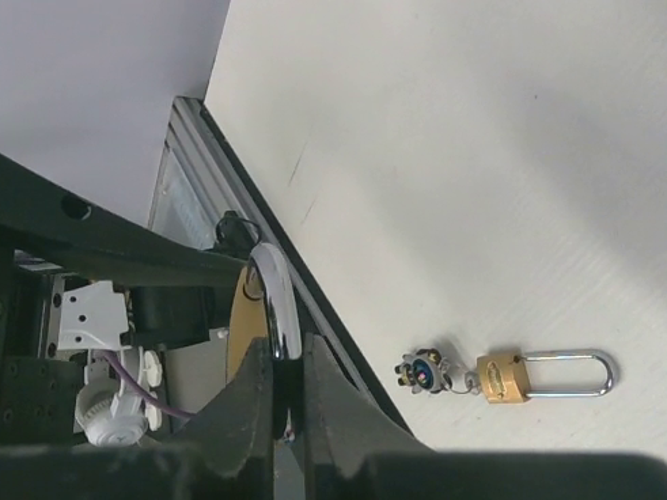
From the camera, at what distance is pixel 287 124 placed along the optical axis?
50.6 centimetres

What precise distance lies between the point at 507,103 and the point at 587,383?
0.164 meters

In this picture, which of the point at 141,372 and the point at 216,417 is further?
the point at 141,372

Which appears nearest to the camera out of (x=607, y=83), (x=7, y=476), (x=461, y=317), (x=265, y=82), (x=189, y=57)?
(x=7, y=476)

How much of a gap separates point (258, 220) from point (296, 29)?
0.188m

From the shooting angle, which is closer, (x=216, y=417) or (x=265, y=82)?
(x=216, y=417)

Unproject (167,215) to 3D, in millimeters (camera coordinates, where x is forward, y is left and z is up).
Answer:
(768, 244, 51)

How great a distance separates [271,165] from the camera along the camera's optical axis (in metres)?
0.537

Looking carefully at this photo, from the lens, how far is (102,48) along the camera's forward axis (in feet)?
2.027

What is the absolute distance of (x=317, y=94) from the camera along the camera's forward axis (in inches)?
18.31

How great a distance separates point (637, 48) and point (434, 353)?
0.658 feet

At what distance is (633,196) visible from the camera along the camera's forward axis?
10.58 inches

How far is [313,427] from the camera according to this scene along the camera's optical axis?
3.27 inches

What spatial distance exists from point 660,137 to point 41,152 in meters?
0.677

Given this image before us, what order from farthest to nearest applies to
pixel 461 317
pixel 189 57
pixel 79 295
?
pixel 189 57 > pixel 79 295 > pixel 461 317

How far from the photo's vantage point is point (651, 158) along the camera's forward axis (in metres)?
0.261

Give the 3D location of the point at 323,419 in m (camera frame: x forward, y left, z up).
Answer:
(0.085, 0.002, -0.028)

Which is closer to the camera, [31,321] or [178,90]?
[31,321]

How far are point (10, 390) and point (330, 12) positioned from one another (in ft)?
1.257

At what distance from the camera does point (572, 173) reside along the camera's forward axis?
0.292 m

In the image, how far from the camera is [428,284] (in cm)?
37.8

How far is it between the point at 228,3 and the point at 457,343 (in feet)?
1.698

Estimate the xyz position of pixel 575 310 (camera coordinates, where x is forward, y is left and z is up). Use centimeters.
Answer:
(29.5, -13.1, -3.3)
